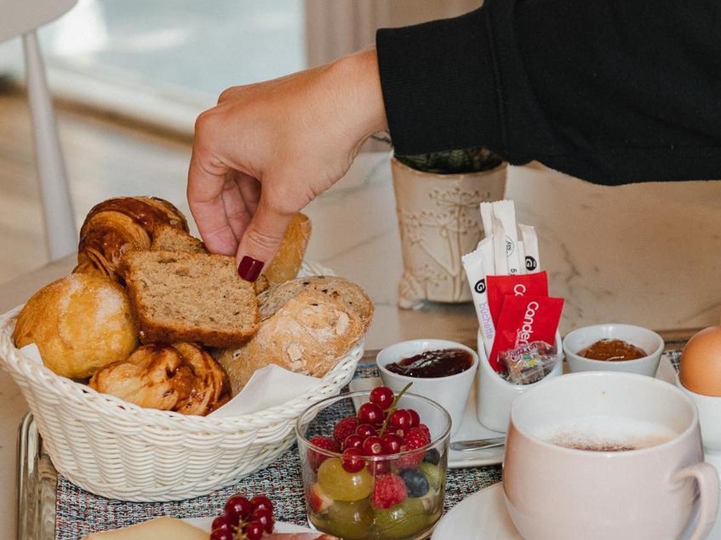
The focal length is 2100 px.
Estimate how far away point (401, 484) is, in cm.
118.8
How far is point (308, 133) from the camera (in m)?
1.330
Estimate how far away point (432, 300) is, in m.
1.561
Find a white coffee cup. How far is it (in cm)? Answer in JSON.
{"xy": [602, 478], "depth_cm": 111.8}
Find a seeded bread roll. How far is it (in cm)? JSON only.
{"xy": [302, 329], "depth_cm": 129.3}
